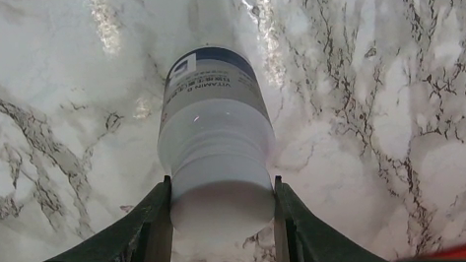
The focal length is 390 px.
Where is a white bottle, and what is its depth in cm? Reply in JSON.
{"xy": [215, 144], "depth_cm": 13.9}
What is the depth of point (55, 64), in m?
0.200
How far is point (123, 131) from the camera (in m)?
0.227
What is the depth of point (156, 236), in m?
0.094
